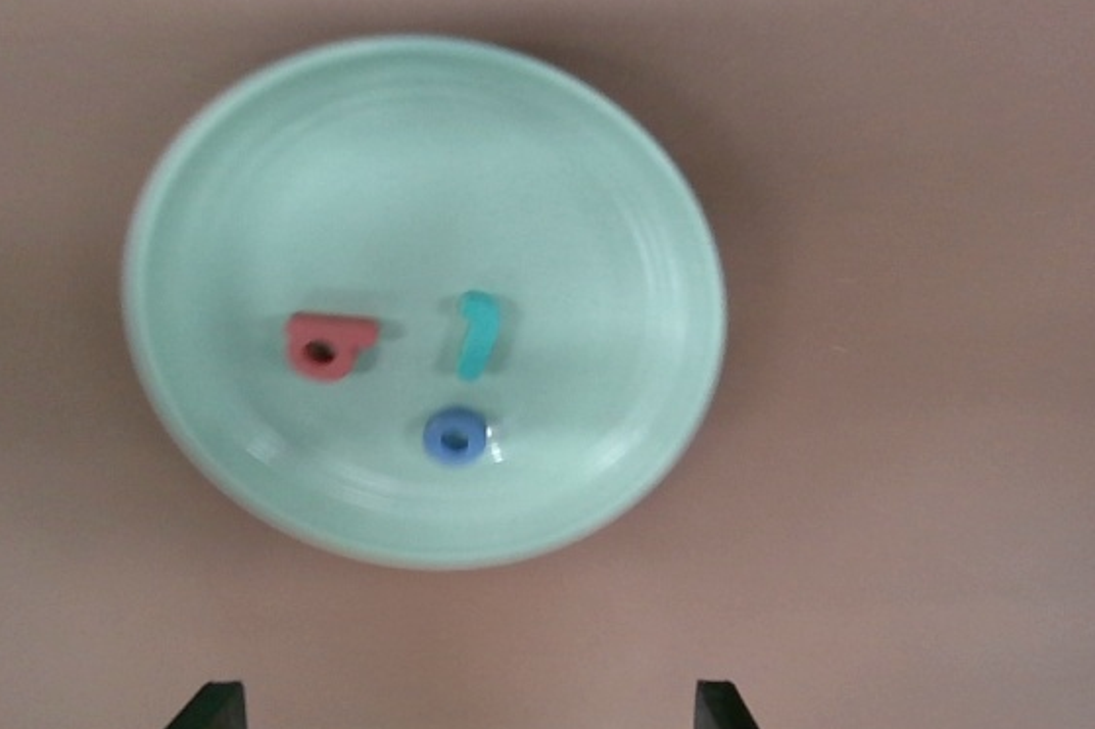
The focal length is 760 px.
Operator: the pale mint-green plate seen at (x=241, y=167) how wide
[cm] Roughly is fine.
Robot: 20
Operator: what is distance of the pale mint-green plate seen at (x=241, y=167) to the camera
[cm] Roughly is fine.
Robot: 24
